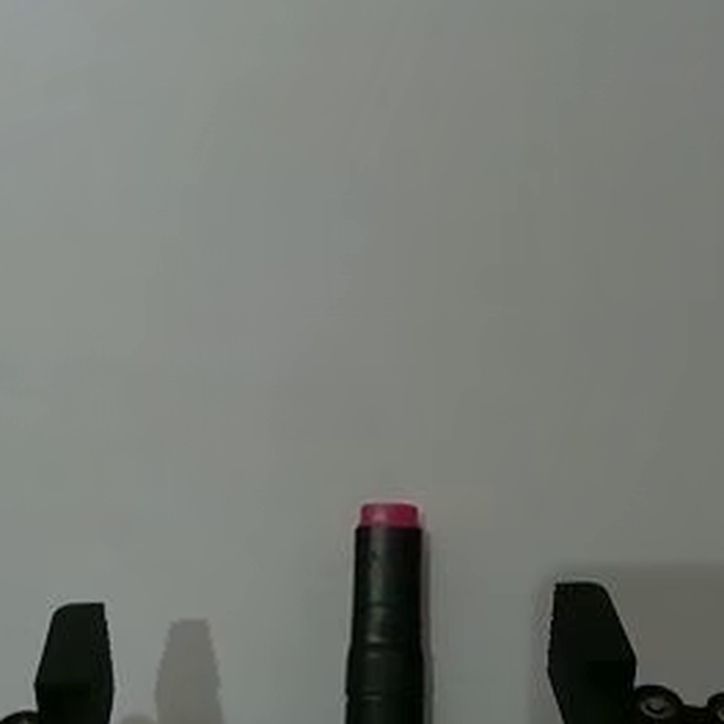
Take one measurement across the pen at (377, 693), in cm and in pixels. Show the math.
True span ≈ 1.6 cm
Opposite edges: (345, 693), (428, 693)
Span in the image = 428 - 345 = 83 px
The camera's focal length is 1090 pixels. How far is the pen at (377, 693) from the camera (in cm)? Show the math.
Depth = focal length * true span / span in the image = 1090 * 1.6 / 83 = 21.0 cm
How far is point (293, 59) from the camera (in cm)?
28.1
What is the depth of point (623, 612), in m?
0.224
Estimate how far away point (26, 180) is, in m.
0.271
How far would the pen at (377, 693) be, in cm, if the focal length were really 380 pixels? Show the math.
Depth = focal length * true span / span in the image = 380 * 1.6 / 83 = 7.3 cm
